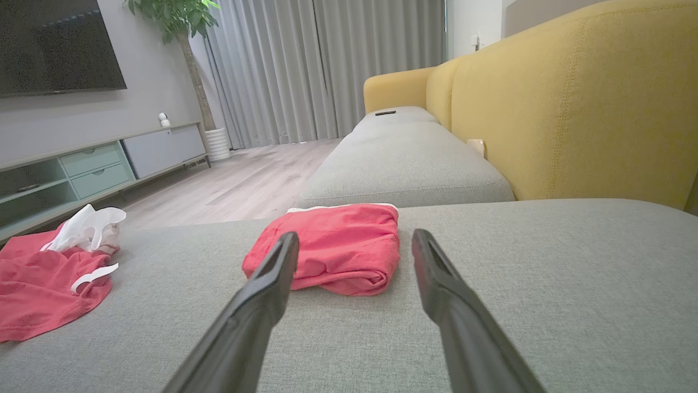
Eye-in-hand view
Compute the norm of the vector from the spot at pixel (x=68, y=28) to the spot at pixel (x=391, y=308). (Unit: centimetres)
308.1 centimetres
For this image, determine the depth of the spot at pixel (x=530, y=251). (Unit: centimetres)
30.6 centimetres
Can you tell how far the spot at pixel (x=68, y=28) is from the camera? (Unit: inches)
80.6 inches
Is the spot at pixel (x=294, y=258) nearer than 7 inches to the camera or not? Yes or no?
yes
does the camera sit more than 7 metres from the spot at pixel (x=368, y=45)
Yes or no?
no
